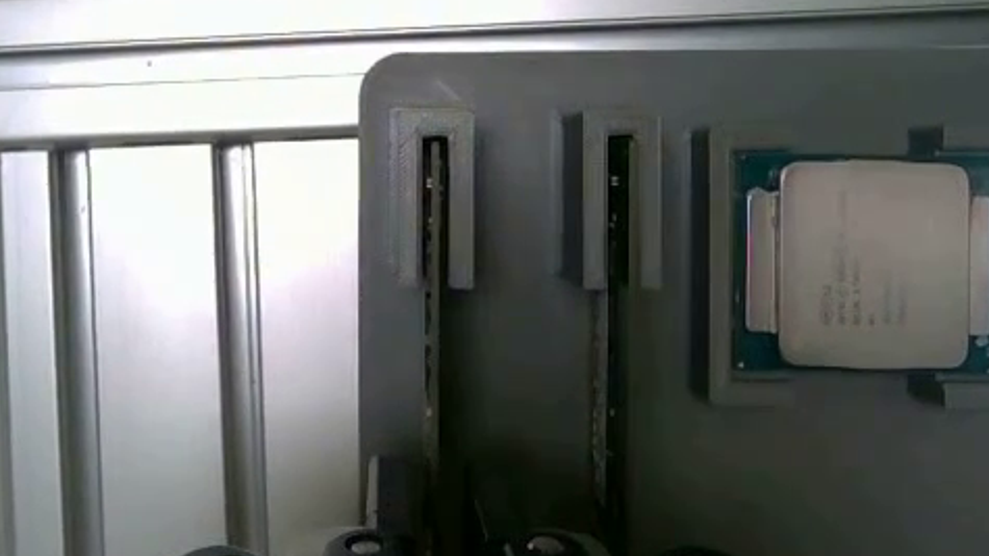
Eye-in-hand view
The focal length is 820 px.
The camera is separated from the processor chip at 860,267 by 16.4 cm.
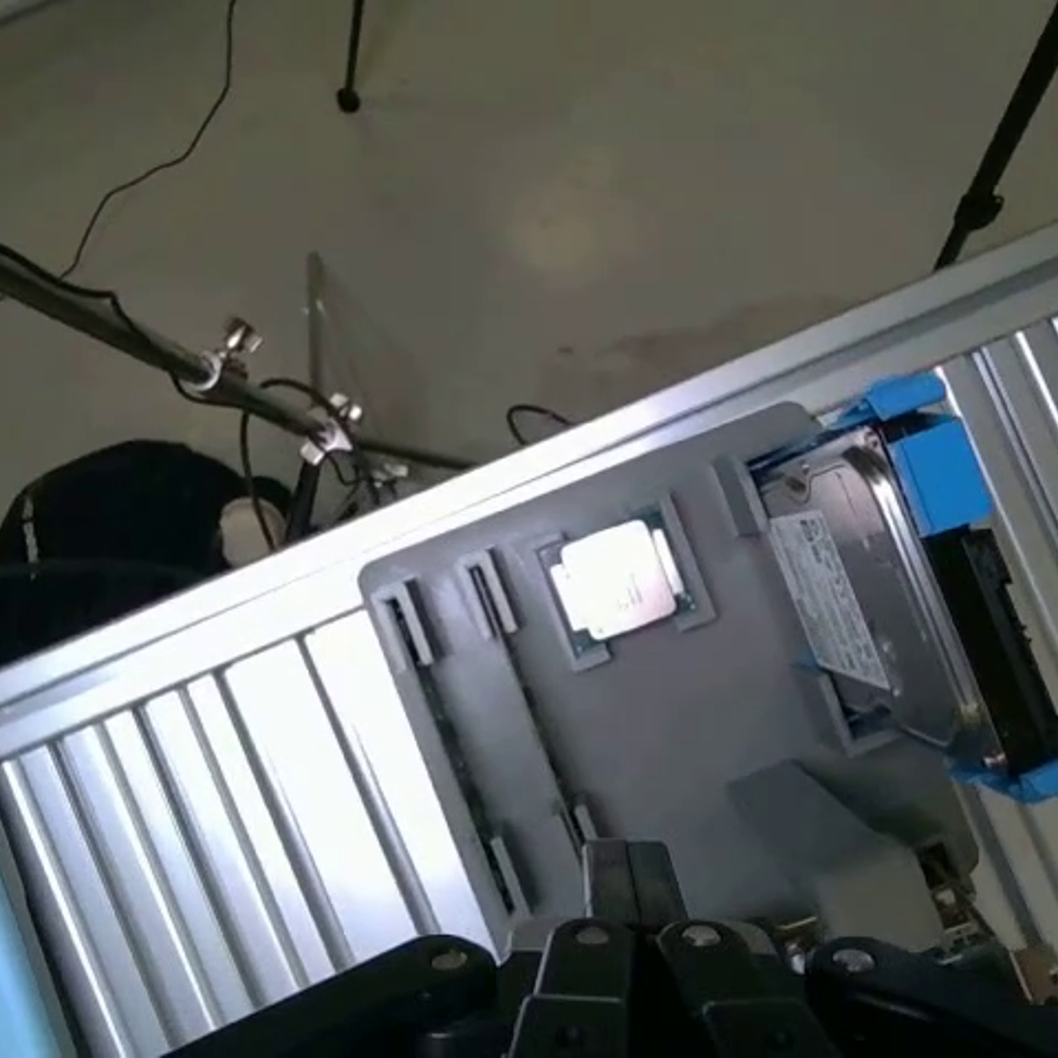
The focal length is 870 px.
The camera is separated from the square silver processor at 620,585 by 35.8 cm.
